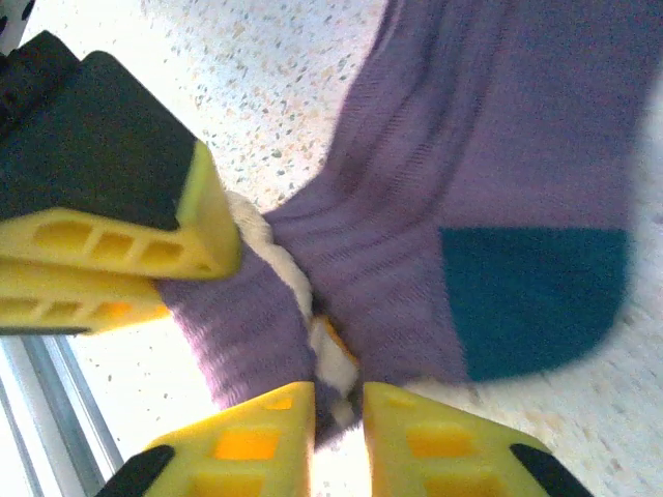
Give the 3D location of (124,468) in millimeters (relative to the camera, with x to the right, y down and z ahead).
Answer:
(-31, 32, 59)

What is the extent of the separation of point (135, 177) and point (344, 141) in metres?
0.069

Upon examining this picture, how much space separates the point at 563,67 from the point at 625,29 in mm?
17

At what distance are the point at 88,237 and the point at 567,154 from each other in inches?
4.90

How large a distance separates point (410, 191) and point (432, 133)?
1.9 cm

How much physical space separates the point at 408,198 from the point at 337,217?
0.024 metres

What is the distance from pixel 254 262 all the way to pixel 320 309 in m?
0.025

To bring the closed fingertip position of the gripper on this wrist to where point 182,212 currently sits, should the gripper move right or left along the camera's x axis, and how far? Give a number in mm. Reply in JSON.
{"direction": "left", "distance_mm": 37}

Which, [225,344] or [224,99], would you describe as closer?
[225,344]

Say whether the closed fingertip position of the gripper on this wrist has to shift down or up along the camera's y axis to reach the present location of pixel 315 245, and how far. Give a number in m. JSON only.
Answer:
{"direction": "up", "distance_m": 0.037}

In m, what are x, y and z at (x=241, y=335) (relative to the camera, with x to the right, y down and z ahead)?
(-0.025, 0.023, 0.113)

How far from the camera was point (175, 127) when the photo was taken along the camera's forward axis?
111 millimetres

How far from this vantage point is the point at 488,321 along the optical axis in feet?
0.364

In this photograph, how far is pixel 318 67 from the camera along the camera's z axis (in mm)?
156

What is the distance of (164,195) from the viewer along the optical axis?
0.094m

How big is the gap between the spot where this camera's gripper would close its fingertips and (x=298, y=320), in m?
0.028

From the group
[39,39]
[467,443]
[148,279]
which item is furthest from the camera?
[148,279]

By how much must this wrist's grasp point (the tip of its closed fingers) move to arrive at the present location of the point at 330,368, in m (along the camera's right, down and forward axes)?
(-0.002, -0.003, 0.018)

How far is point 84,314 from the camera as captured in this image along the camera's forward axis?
11.5 cm

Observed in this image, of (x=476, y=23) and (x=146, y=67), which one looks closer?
(x=476, y=23)

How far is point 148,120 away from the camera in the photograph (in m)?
0.104

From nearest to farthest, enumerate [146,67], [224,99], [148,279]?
1. [148,279]
2. [224,99]
3. [146,67]

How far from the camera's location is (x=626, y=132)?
0.109 meters

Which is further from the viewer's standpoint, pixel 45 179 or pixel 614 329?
pixel 614 329

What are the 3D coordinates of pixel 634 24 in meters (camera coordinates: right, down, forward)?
(0.083, -0.063, 0.111)

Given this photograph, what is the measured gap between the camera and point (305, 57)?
16.0 centimetres

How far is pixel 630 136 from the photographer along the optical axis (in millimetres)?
108
